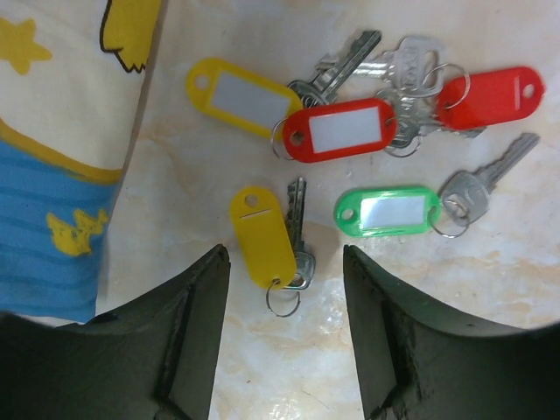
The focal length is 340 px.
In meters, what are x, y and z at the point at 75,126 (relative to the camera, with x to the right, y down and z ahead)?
(-0.070, -0.028, 0.114)

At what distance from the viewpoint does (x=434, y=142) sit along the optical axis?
0.152 m

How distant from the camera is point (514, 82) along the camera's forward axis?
144 mm

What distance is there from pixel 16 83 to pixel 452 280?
0.195m

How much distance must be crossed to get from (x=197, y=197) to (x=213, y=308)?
0.170 ft

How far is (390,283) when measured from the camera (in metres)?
0.103

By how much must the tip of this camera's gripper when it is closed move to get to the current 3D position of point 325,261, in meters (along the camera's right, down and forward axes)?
(0.018, 0.005, 0.012)

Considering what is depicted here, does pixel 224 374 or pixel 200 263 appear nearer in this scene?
pixel 200 263

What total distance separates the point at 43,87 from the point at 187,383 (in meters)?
0.102

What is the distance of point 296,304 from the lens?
0.541ft

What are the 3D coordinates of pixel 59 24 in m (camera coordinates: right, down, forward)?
(-0.070, -0.058, 0.105)

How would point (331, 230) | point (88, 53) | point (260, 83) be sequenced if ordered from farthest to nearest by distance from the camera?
point (331, 230), point (260, 83), point (88, 53)

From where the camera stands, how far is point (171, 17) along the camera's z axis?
131 mm

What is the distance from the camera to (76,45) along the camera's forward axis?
0.353 feet

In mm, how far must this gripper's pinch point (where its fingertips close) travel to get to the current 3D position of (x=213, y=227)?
35

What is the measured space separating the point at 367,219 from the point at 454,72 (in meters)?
0.073

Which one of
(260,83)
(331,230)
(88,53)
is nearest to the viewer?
(88,53)

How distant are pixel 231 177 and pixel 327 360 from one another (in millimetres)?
105

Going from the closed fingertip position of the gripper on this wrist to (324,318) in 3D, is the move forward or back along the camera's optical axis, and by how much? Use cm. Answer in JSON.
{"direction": "forward", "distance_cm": 1.9}

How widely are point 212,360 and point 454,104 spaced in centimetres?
14.0

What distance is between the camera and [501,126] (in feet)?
0.502

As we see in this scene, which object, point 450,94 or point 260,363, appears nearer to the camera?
point 450,94

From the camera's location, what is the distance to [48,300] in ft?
0.424

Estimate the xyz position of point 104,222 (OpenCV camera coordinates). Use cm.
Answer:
(-7.3, 0.5, 13.7)

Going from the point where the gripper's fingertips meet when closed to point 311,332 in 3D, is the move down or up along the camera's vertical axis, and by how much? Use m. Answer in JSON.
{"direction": "down", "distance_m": 0.042}

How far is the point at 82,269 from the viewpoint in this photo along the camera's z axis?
5.15 inches

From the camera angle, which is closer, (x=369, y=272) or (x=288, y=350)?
(x=369, y=272)
